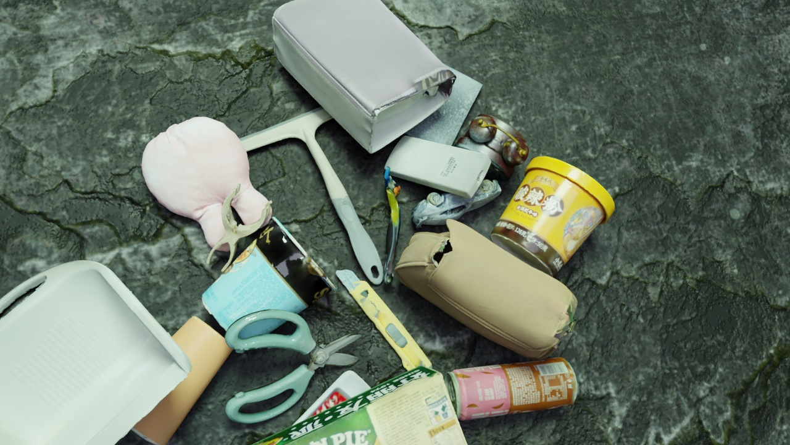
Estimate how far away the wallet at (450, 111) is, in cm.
76.8
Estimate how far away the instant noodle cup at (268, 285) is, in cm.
63.8
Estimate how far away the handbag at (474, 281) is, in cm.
64.8
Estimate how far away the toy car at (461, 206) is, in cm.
71.7
